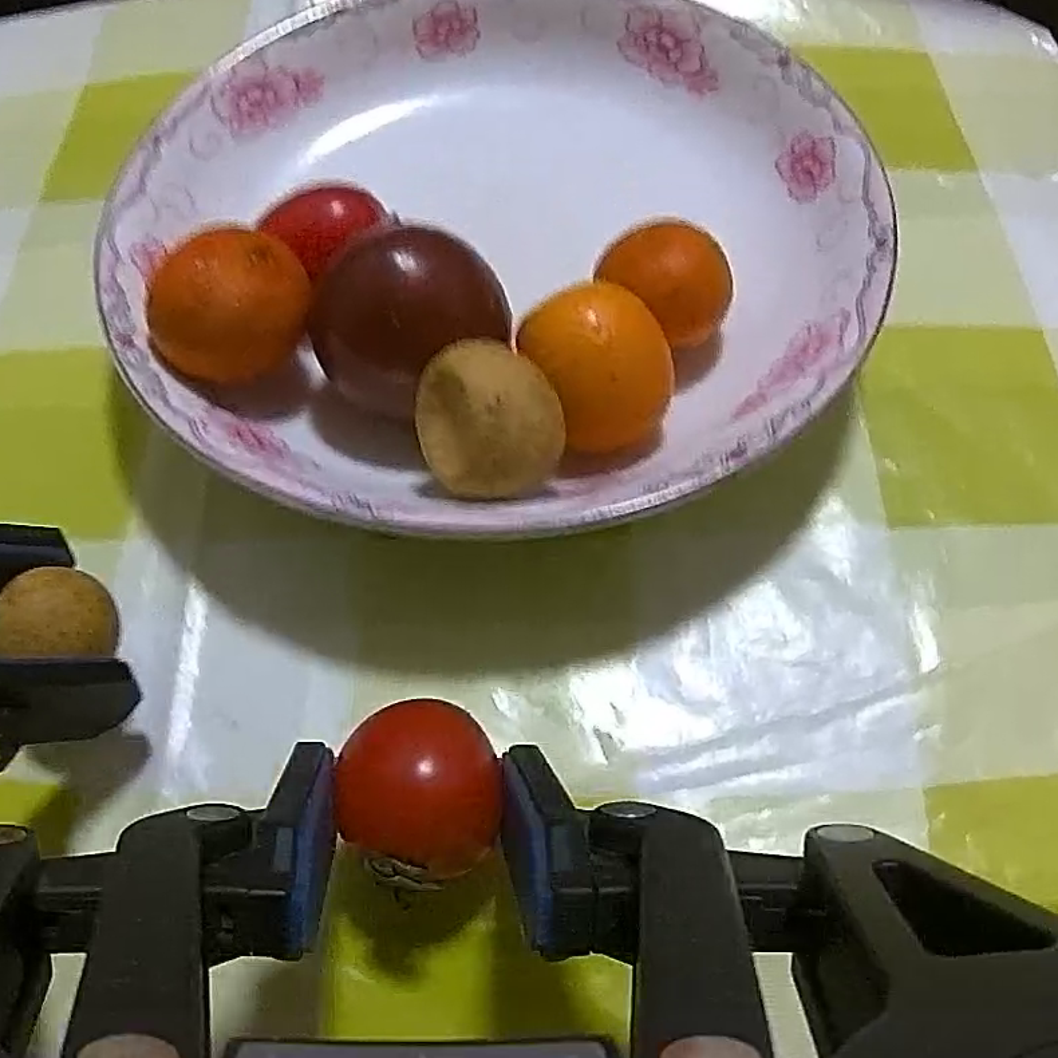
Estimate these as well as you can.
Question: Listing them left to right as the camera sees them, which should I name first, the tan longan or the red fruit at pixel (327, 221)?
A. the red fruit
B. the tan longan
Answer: A.

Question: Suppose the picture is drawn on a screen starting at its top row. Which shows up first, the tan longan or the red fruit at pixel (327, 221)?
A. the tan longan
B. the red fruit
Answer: B.

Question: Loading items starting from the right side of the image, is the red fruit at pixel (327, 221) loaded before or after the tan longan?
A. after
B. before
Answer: A.

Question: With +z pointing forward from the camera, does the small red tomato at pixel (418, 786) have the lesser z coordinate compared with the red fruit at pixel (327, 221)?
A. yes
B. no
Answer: A.

